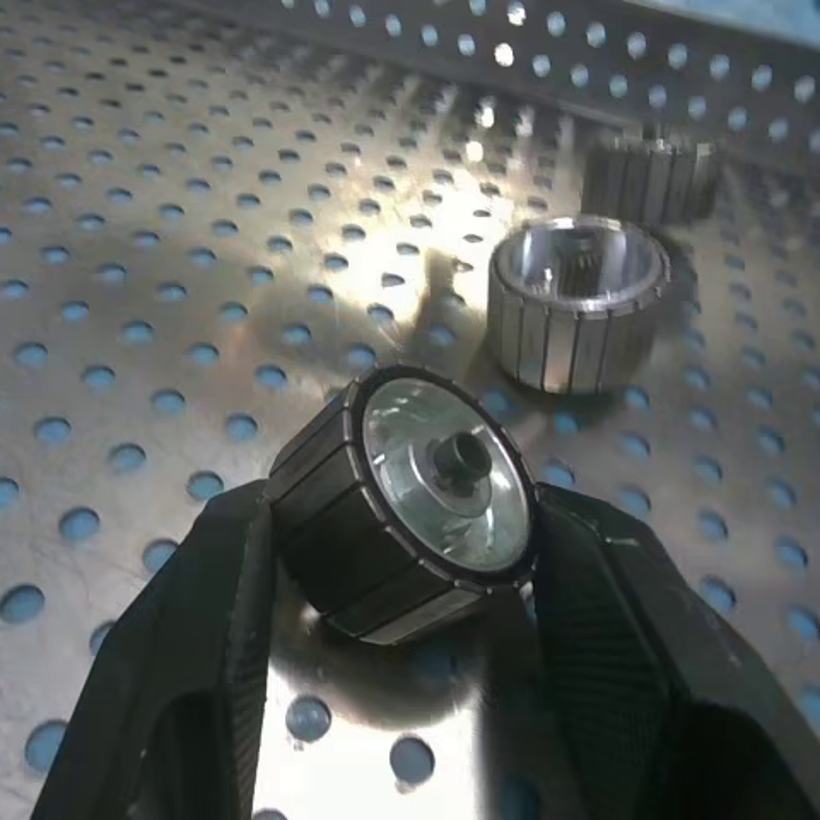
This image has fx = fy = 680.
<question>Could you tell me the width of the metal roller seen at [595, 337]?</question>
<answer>0.036 meters</answer>
